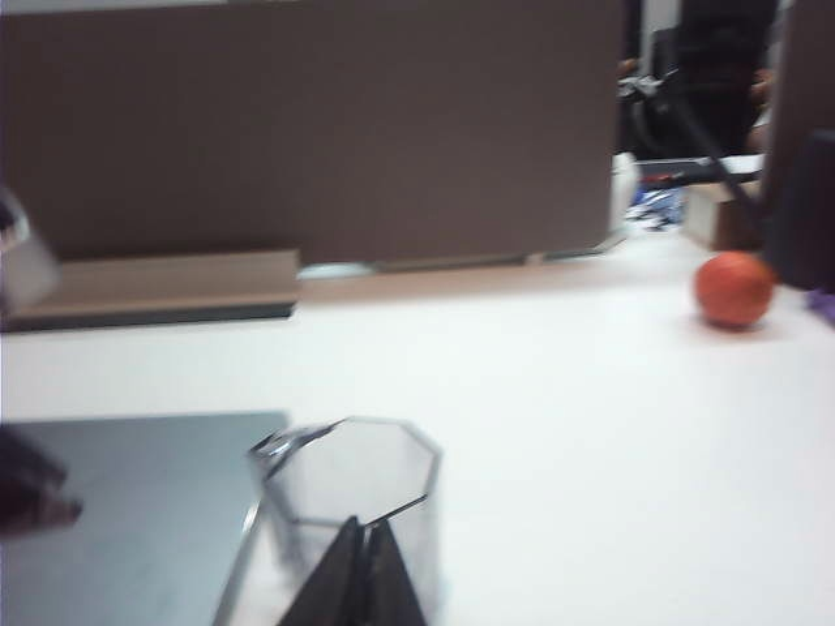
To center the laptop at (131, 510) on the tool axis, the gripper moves 18cm left and 22cm down.
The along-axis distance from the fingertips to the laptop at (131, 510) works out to 19cm.
